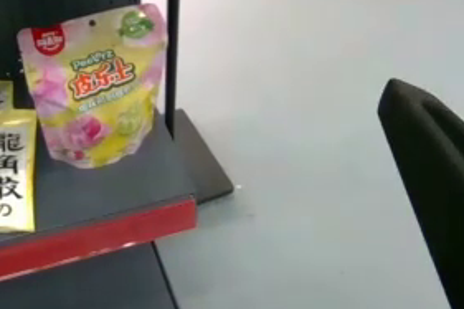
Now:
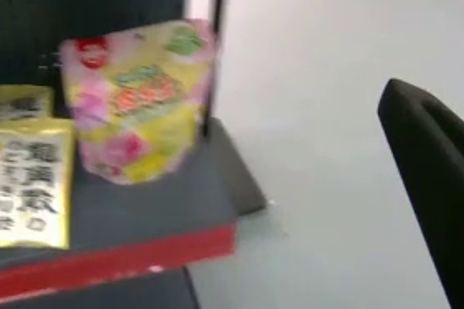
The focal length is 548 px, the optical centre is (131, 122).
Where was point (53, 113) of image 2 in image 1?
[16, 104]
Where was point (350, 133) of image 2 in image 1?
[310, 115]
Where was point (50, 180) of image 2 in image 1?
[15, 168]
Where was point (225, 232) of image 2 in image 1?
[187, 206]
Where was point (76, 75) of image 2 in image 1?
[33, 62]
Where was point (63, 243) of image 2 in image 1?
[29, 226]
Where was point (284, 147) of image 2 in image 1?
[247, 133]
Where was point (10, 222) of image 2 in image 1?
out of view
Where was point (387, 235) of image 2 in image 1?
[348, 210]
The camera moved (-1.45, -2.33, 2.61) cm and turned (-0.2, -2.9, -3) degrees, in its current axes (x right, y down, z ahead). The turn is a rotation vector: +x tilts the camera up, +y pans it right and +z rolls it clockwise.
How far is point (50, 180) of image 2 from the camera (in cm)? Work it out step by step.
Same point in image 1: (15, 168)
Lens distortion: small
Corrected for the turn = (15, 168) rotated by (0.2, 2.9, 3) degrees = (42, 160)
Parallax in y = 160 - 180 = -20 px
Pixels from centre = 160 - 122 = 38 px
Depth = (focal length * move down - pixels from centre * move ahead) / parallax = (548 * (-2.33) - 38 * 2.61) / (-20) = (-1276.84 - 99.18) / (-20) = -1376.02 / (-20) = 68.8 cm
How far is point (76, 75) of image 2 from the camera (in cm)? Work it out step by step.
Same point in image 1: (33, 62)
Lens distortion: small
Corrected for the turn = (33, 62) rotated by (0.2, 2.9, 3) degrees = (65, 56)
Parallax in y = 56 - 75 = -19 px
Pixels from centre = 56 - 122 = -66 px
Depth = (focal length * move down - pixels from centre * move ahead) / parallax = (548 * (-2.33) - (-66) * 2.61) / (-19) = (-1276.84 - (-172.26)) / (-19) = -1104.58 / (-19) = 58.1 cm
